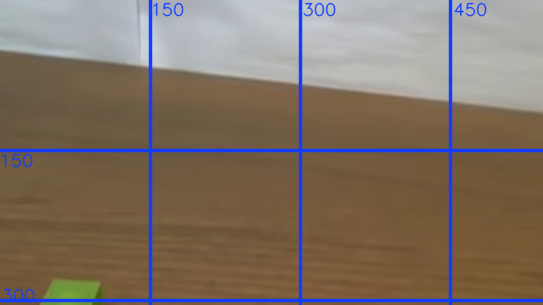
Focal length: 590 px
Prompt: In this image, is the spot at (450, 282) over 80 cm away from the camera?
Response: No.

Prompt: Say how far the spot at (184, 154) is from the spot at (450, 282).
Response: 24.0 cm.

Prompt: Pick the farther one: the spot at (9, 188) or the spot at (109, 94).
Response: The spot at (109, 94).

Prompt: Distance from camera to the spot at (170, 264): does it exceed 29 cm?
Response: Yes.

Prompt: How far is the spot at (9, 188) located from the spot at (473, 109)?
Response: 44.6 cm.

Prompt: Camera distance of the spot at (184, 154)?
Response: 50.0 cm.

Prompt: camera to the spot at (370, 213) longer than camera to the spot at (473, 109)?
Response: No.

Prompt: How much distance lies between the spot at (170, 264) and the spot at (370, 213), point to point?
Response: 15.4 cm.

